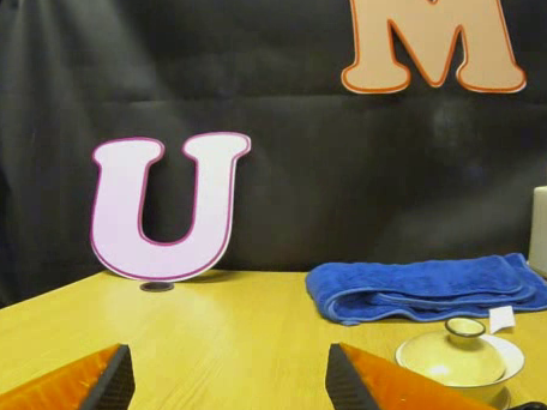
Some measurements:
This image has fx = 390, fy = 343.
1. What depth would a depth sensor at the camera report for the surface at (x=176, y=290) in millimetres?
601 mm
2. Along the viewing direction, how far away is the surface at (x=360, y=297) in millimetres?
473 mm
3. is the surface at (x=524, y=175) behind the surface at (x=156, y=67) depth-wise
Return a boolean.
false
4. What's the depth to the surface at (x=173, y=312) in millimetres?
496 mm
5. Is the surface at (x=335, y=237) out past 1600 mm from the camera? Return a boolean.
false
6. Give me the range from the camera to the surface at (x=58, y=17). Use millimetres.
759 mm
